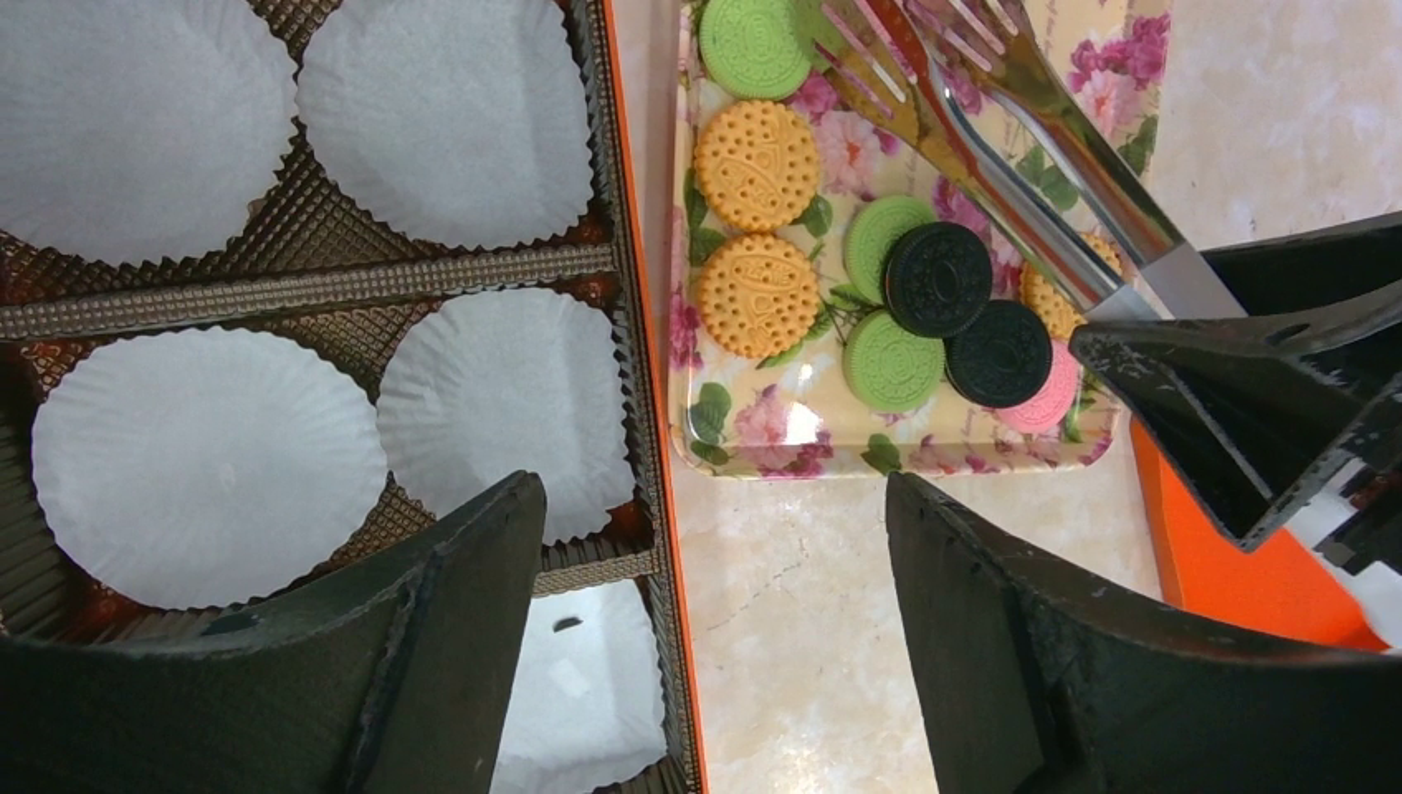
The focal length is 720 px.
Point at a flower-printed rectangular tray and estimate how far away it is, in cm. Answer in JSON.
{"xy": [766, 417], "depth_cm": 29.8}
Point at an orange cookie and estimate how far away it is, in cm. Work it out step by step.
Location: (756, 148)
Edge pixels: (757, 101), (757, 230)
Size in pixels = 230 - 101 = 129 px
True size ≈ 4.7 cm
Distance from the camera = focal length × true size / size in pixels = 720 × 4.7 / 129 = 26.2 cm
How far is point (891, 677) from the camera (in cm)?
33.8
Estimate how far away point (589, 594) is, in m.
0.286
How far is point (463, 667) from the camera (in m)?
0.104
